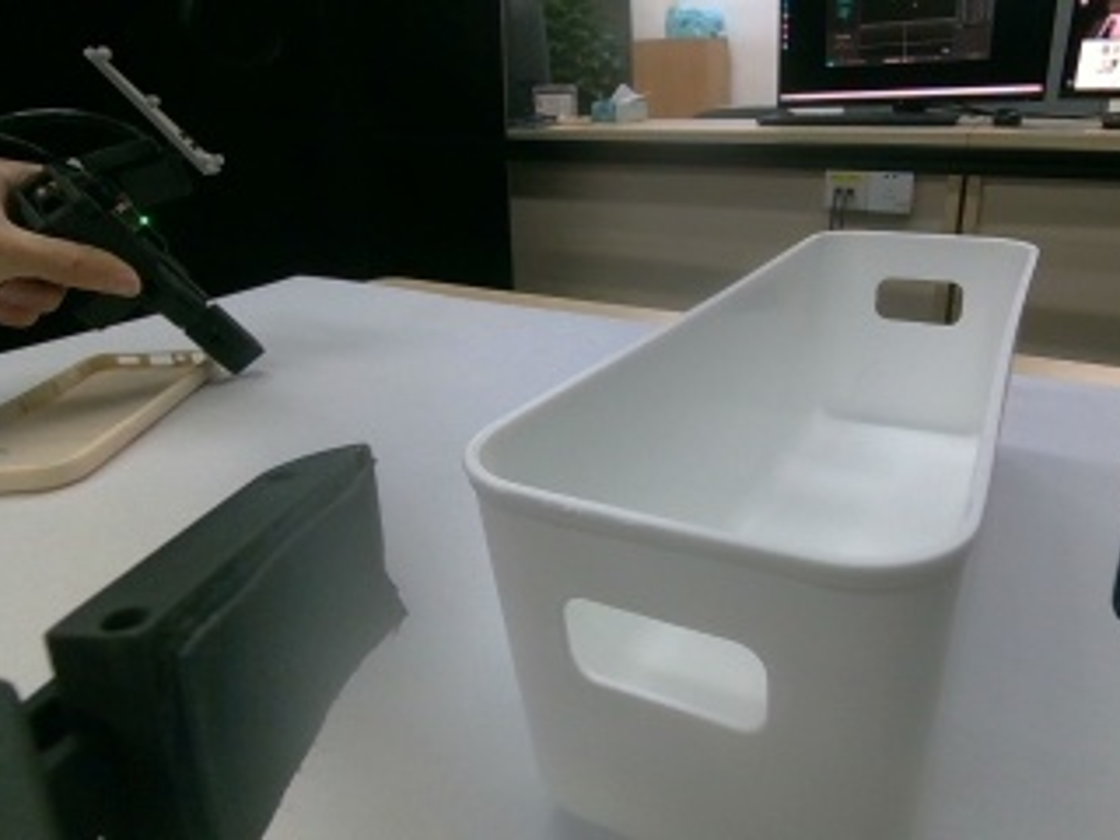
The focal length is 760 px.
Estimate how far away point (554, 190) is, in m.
1.819
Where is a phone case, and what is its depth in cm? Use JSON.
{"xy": [43, 442], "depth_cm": 39.4}
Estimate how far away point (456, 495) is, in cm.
33.2
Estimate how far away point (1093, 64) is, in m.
1.543
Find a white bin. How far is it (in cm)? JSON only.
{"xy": [733, 491], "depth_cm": 29.9}
